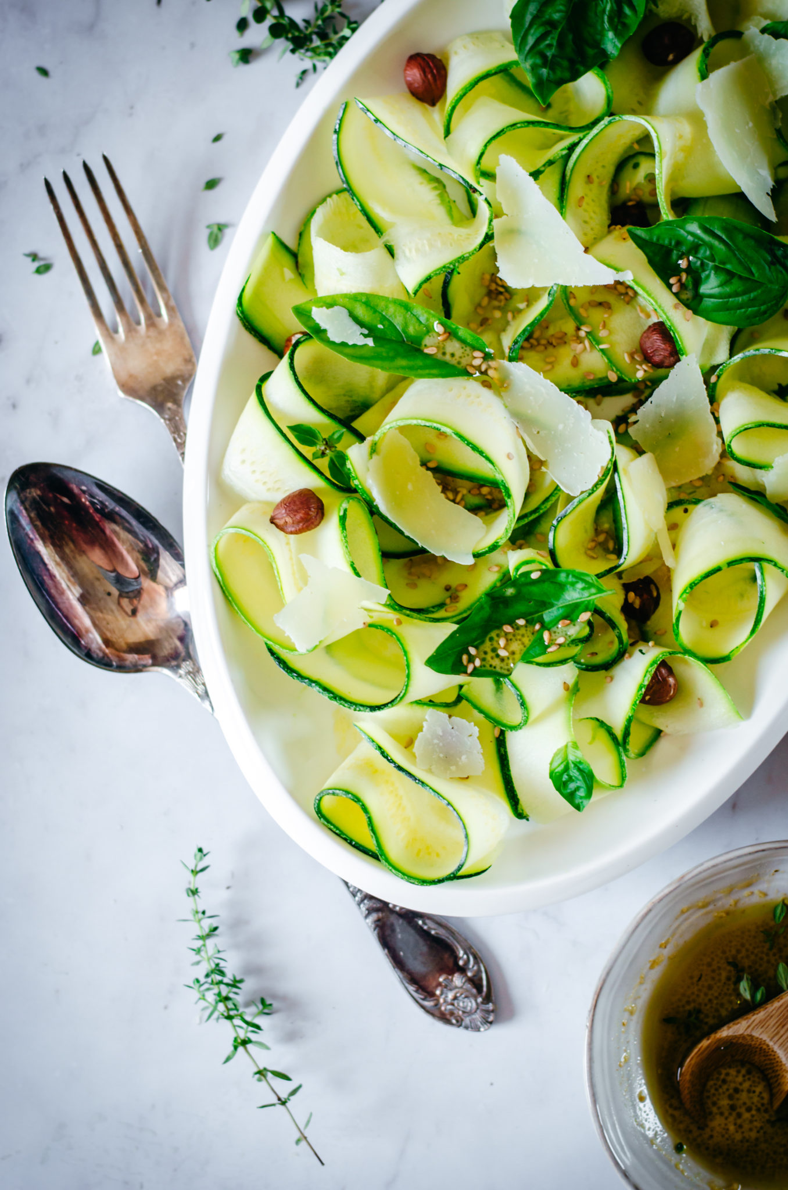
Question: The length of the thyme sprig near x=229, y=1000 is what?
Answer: 11.3 centimeters

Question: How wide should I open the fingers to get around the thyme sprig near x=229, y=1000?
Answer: 2.1 centimeters

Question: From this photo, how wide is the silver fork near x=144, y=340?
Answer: 2.6 centimeters

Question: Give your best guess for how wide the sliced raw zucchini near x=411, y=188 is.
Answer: 2.7 centimeters

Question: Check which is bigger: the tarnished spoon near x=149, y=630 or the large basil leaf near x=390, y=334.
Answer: the tarnished spoon

